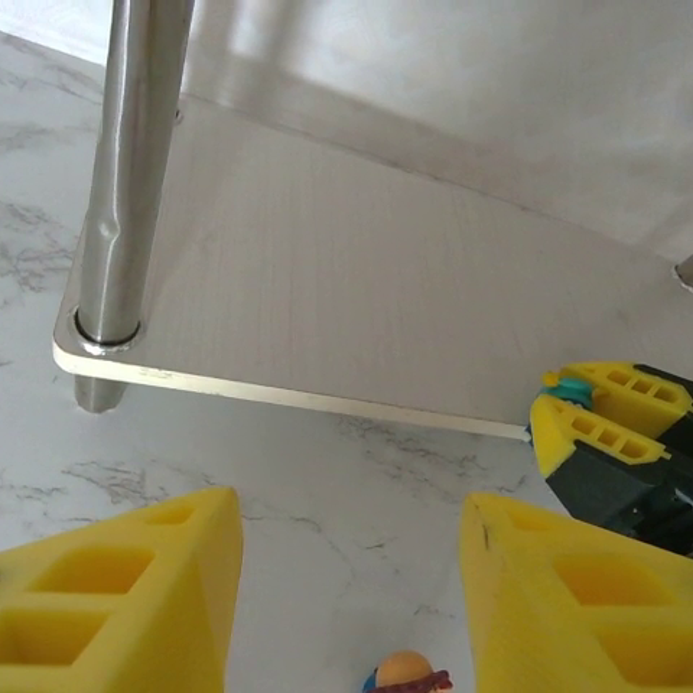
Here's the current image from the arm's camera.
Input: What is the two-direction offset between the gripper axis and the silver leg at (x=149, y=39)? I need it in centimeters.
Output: Move the gripper 5.3cm left and 7.0cm up.
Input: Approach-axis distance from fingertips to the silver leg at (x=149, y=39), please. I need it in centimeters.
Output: The silver leg at (x=149, y=39): 9.3cm.
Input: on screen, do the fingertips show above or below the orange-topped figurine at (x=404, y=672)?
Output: In the picture, the fingertips are above the orange-topped figurine at (x=404, y=672).
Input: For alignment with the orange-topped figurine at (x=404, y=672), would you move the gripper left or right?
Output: For the orange-topped figurine at (x=404, y=672), it's right.
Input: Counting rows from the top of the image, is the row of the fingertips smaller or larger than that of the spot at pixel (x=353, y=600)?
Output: The row number is smaller for the fingertips.
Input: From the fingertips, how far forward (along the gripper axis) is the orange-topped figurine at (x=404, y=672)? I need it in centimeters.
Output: About 7.7cm.
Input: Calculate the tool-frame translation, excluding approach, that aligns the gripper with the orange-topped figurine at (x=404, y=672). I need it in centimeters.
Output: Go 2.3cm right and 17.6cm down.
